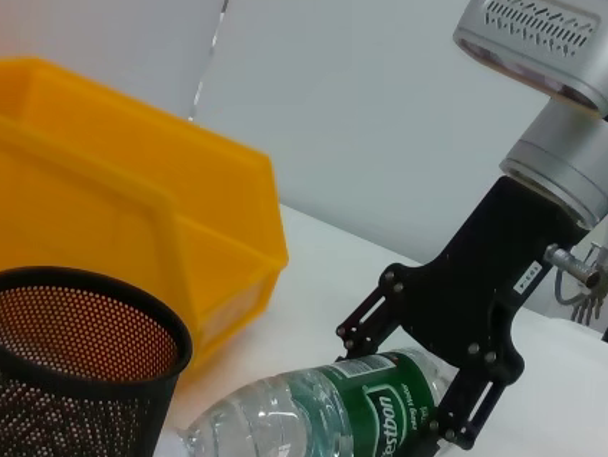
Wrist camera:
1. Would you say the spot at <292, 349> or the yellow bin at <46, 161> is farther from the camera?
The spot at <292, 349>.
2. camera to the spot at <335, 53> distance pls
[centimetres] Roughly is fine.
83 cm.
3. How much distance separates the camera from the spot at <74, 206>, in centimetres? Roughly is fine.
45 cm.
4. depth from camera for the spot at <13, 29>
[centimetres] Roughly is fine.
56 cm.
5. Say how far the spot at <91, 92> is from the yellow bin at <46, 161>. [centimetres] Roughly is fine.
14 cm.
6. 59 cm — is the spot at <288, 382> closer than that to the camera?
Yep.
